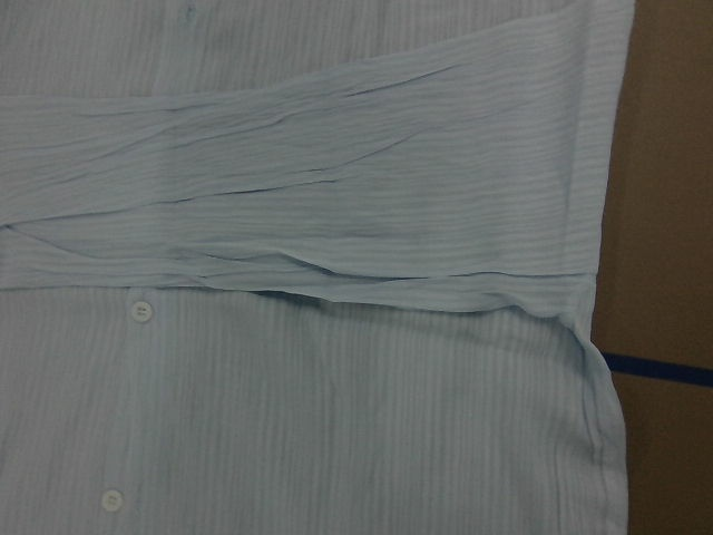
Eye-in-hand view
Operator: From where this photo was taken, how far away is the spot at pixel (407, 80), in cm? No need to be exact.
Robot: around 31cm
Operator: Could you tell me how far apart the spot at pixel (407, 80) and the spot at pixel (188, 459) really are, in cm? No need to be exact.
Robot: around 26cm
Operator: Along the viewing direction, how far away is the spot at pixel (188, 459), in cm? No need to be exact.
Robot: around 30cm
Operator: How far off is the spot at pixel (350, 430) from whoever took this picture, in cm? No need to be exact.
Robot: around 29cm
Operator: Quick one: depth of the spot at pixel (496, 425), in cm? No need to be exact.
Robot: around 29cm
Operator: the depth at the spot at pixel (381, 385), in cm? No need to be exact.
Robot: around 29cm
Operator: the depth at the spot at pixel (253, 211), in cm? No need to be exact.
Robot: around 31cm
